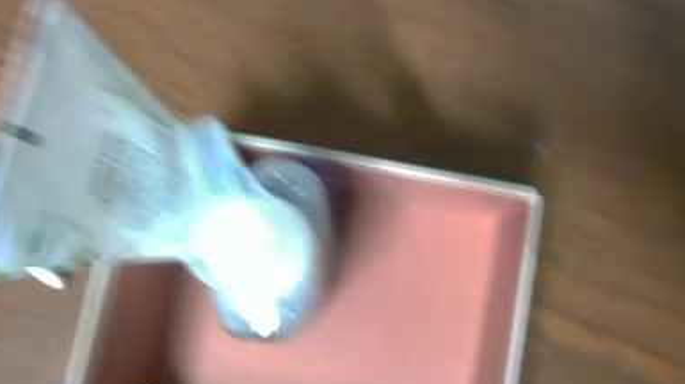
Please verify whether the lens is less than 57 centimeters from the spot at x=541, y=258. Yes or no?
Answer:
yes
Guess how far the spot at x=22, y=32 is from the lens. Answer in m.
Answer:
~0.39 meters
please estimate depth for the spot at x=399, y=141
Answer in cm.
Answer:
~36 centimeters
